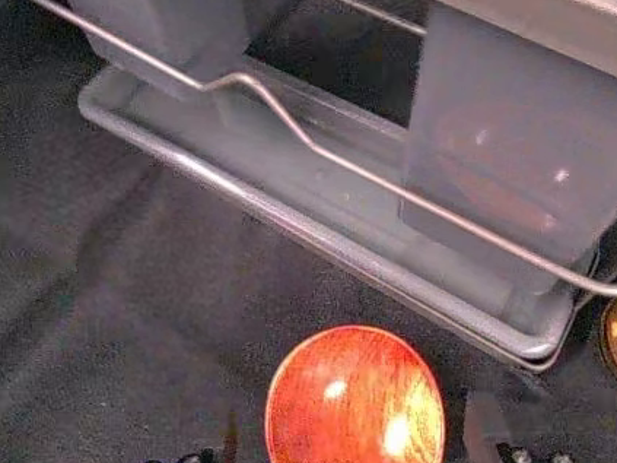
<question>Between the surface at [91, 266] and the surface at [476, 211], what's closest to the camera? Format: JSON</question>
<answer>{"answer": "surface at [476, 211]"}</answer>
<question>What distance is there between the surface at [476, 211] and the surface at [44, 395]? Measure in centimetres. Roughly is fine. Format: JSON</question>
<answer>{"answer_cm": 18}</answer>
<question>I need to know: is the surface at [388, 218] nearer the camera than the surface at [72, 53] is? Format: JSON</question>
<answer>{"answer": true}</answer>
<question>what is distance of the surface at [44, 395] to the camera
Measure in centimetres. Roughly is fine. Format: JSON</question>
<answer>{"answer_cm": 23}</answer>
